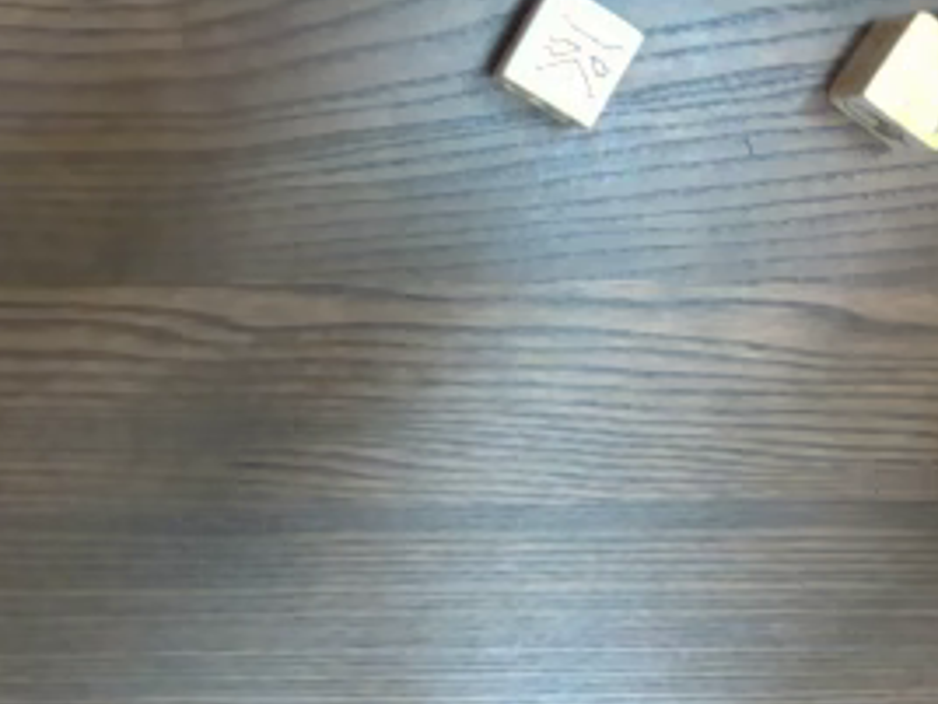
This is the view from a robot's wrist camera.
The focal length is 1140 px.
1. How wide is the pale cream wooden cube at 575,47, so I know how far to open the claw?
0.030 metres
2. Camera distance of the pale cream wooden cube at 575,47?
0.314 metres
